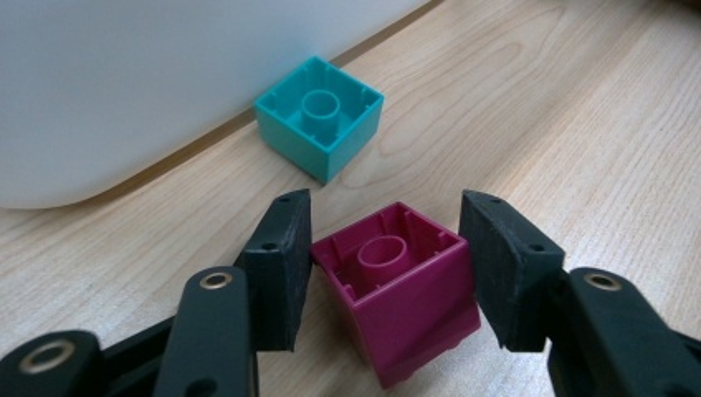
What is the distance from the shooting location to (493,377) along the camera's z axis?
105mm

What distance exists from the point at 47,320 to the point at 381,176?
0.113 metres

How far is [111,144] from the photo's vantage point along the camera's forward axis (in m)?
0.101

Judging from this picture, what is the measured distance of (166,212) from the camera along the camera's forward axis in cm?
12.1

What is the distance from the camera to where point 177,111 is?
109 mm

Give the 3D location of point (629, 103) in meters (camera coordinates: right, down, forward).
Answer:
(0.132, -0.045, 0.168)

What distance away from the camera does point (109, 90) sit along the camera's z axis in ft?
0.296

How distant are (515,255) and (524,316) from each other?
0.012 m

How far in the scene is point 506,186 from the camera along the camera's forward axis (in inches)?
5.47

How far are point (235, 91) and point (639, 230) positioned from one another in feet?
0.511

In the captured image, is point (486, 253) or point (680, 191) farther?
point (680, 191)

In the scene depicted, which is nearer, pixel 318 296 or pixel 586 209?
pixel 318 296

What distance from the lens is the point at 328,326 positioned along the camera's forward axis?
108mm

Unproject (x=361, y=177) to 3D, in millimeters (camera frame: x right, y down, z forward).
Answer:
(4, -8, 135)

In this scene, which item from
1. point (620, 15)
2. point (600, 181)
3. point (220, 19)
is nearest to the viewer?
point (220, 19)

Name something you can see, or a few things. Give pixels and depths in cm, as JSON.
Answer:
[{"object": "teal brick", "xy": [319, 116], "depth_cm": 11.9}, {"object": "white bin", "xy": [124, 85], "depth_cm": 9.2}, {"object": "magenta brick", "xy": [405, 290], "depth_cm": 7.3}]

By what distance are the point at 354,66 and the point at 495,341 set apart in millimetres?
125

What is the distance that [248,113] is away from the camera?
14.4 centimetres
